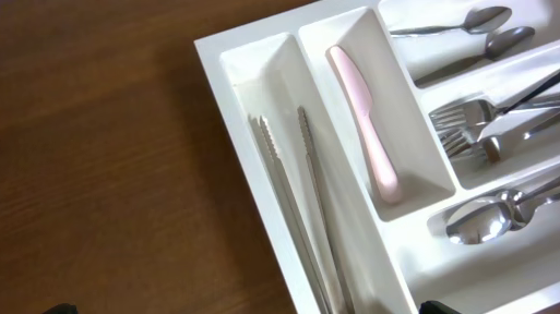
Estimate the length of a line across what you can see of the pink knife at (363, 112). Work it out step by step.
True span ≈ 17.2 cm
Edges: (339, 47), (396, 202)
Span in pixels = √((396 − 339)² + (202 − 47)²) = 165 px
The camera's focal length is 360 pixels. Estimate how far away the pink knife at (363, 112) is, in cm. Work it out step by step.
Depth = focal length × true span ÷ span in pixels = 360 × 17.2 ÷ 165 = 37.5 cm
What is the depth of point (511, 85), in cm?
38.0
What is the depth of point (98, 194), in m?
0.354
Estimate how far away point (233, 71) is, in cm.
35.0
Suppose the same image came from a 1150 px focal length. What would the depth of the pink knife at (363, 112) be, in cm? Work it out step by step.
Depth = focal length × true span ÷ span in pixels = 1150 × 17.2 ÷ 165 = 119.9 cm
